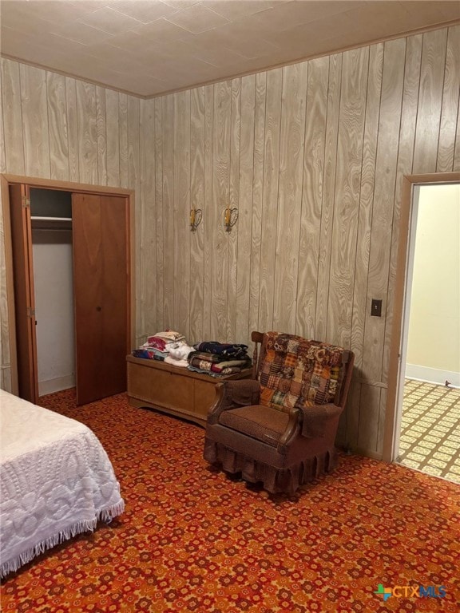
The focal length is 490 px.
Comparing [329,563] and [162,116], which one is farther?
[162,116]

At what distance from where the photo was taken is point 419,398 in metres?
5.25

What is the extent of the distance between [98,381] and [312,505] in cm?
258

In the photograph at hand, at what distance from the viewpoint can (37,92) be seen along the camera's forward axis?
4012 mm

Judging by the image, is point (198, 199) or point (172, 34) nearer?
point (172, 34)

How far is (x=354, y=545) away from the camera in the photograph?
2697mm

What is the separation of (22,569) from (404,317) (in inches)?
111

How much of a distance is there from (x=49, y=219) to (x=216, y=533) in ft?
10.2

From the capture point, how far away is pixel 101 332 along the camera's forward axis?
189 inches

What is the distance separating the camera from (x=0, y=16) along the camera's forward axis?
10.0 ft

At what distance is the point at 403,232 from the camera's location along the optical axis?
341 cm

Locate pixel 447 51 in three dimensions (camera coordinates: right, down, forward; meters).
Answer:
(1.39, -1.63, 3.13)

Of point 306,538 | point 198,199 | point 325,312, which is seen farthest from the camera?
point 198,199

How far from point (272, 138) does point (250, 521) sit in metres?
2.91

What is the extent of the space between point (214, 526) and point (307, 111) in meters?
3.05

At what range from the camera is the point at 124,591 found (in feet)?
7.60

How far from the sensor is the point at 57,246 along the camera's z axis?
16.0 ft

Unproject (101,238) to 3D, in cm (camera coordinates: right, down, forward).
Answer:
(-123, -65, 469)

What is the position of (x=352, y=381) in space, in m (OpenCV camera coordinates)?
(0.95, 0.58, 3.79)

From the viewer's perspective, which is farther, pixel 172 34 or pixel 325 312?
pixel 325 312

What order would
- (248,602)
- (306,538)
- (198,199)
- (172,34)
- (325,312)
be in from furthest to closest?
(198,199) > (325,312) > (172,34) > (306,538) > (248,602)

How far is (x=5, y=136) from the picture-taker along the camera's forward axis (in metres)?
3.86

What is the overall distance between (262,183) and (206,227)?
733 mm
